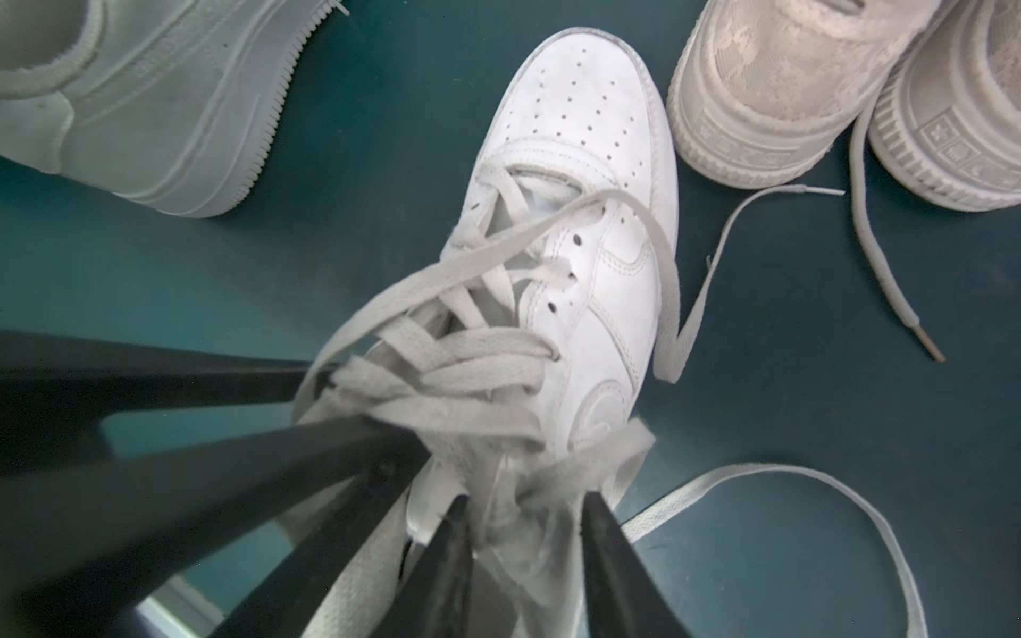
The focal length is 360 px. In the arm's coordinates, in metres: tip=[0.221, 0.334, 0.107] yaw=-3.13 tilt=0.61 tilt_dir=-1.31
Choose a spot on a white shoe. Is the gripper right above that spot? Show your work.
White shoe: at (143, 111)
Where the gripper would land: (516, 519)
Gap right in the picture: about -0.182 m
Gap up in the picture: about 0.146 m
Picture right, in the arm's axes = (cos(yaw), sin(yaw)) = (cos(-3.13), sin(-3.13)) = (-1.000, -0.012)
Picture up, in the arm's axes = (-sin(yaw), cos(yaw)) = (0.012, -1.000)
Move = gap right * picture right + gap up * picture up = -0.182 * (-1.000, -0.012) + 0.146 * (0.012, -1.000) = (0.184, -0.144) m
Target = tip + move = (0.221, 0.334) + (0.184, -0.144) = (0.405, 0.190) m
Distance to move = sqrt(0.184^2 + (-0.144)^2) = 0.234 m
Lined up (within 0.02 m)? 0.234 >= 0.02, so no
